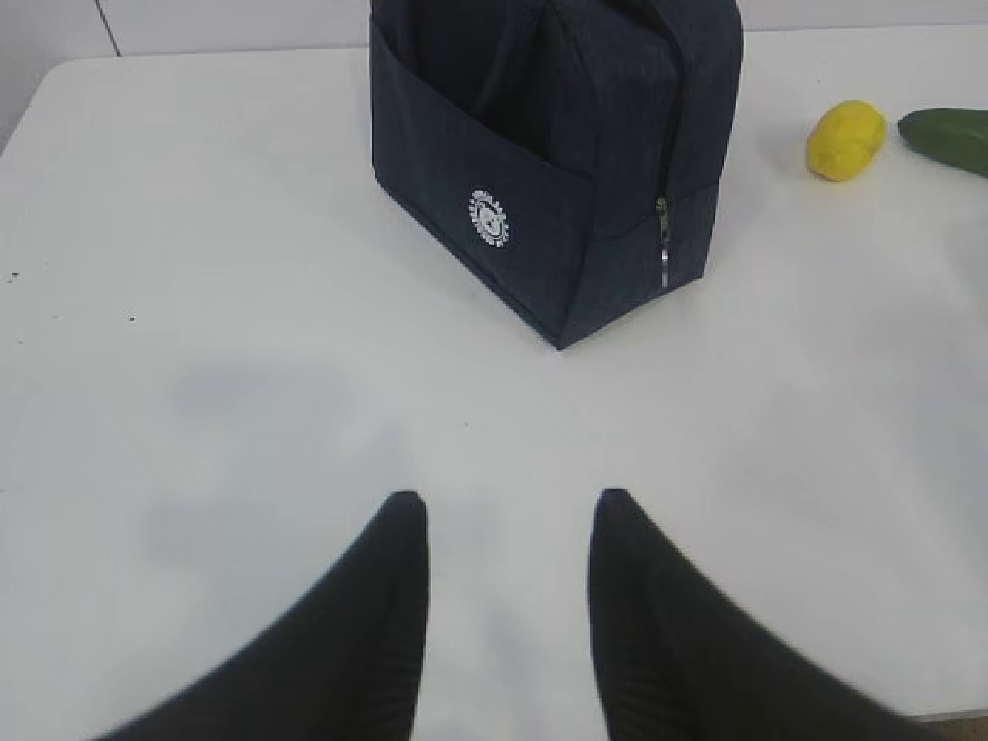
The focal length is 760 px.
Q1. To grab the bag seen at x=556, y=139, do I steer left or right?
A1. right

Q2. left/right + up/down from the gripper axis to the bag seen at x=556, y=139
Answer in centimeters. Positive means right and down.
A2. 2.5, -3.5

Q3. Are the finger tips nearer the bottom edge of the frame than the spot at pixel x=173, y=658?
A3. no

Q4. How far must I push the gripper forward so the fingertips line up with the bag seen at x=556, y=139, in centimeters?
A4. 26.6

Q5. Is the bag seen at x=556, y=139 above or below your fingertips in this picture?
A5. above

